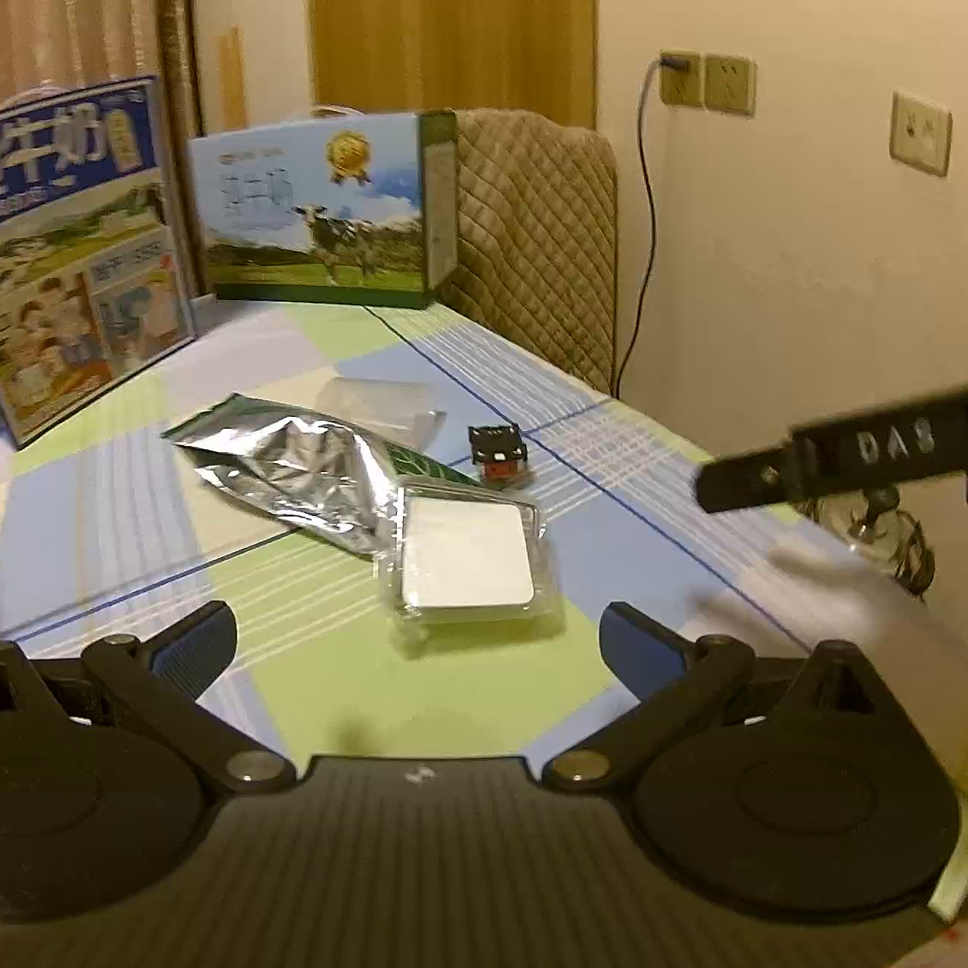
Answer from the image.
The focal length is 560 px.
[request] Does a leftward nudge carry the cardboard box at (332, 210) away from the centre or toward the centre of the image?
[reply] away from the centre
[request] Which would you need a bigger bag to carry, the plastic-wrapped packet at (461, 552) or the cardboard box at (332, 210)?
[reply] the cardboard box
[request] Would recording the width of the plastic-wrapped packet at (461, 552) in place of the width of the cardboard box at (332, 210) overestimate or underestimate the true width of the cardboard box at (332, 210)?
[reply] underestimate
